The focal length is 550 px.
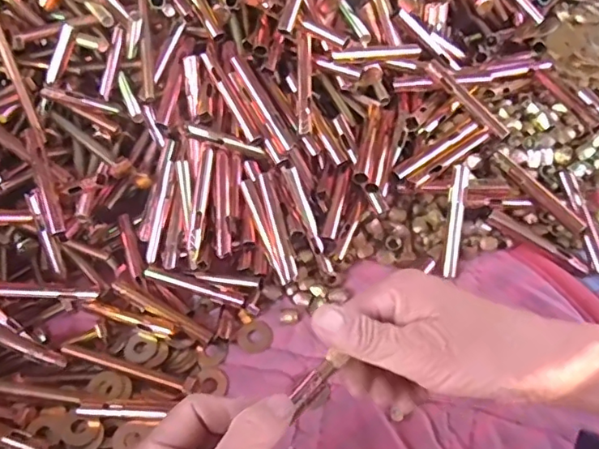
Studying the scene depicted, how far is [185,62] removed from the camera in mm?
422

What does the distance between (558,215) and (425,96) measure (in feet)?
0.465

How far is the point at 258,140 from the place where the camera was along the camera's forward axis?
414 mm

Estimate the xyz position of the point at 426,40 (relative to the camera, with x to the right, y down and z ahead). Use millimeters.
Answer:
(108, -157, 471)

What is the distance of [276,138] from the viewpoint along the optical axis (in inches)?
16.37

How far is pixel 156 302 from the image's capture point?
0.404 metres

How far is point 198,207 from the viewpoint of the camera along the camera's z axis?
16.42 inches

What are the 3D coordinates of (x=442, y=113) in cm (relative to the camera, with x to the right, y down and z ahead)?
(11.6, -9.1, 45.1)

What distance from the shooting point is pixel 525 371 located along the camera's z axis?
0.852 feet

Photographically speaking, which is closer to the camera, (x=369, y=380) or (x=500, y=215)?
(x=369, y=380)

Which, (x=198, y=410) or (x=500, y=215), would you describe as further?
(x=500, y=215)

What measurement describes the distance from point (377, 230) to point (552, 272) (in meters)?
0.131

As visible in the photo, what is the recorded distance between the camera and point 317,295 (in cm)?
41.4

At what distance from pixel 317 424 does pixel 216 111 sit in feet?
0.798

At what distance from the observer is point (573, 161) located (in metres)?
0.443

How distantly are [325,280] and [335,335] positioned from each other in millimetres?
144

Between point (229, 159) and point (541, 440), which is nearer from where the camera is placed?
point (541, 440)

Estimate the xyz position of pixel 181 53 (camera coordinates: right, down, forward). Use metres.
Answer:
(-0.094, -0.136, 0.433)

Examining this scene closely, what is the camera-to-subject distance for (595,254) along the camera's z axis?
41.4 centimetres

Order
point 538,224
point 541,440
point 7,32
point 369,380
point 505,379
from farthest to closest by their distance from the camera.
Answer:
point 538,224
point 7,32
point 541,440
point 369,380
point 505,379

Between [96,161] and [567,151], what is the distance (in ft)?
1.233

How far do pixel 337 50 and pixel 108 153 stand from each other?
19.3cm

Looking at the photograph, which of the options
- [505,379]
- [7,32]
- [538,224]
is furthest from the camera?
[538,224]
